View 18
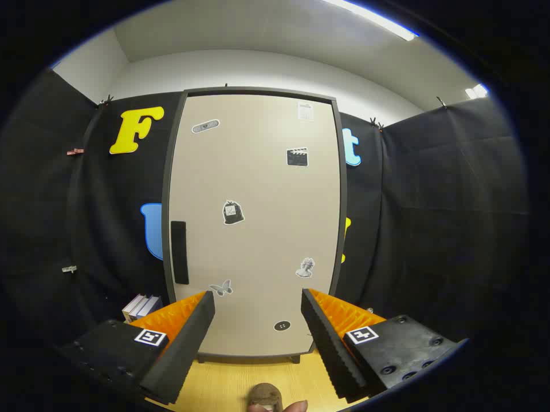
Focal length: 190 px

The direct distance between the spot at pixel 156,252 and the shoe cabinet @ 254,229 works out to 573 mm.
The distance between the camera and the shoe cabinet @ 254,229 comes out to 366 mm.
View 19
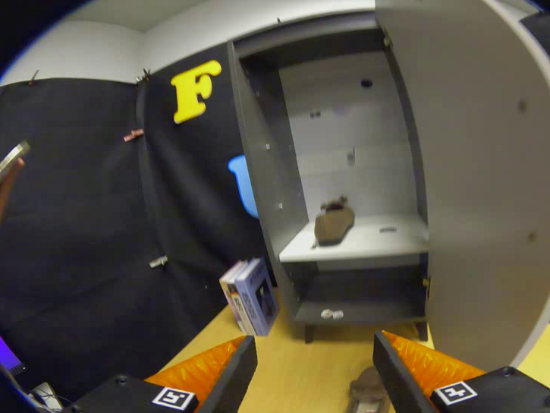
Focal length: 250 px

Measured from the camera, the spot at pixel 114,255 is 828 mm away.
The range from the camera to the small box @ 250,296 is 661 mm.
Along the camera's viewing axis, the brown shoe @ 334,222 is 545 mm out.
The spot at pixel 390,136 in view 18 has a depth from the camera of 950 mm.
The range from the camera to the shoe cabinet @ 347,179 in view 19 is 722 mm.
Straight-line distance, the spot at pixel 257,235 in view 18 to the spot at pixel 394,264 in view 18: 920 mm.
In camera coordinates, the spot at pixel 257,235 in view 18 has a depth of 366 mm.
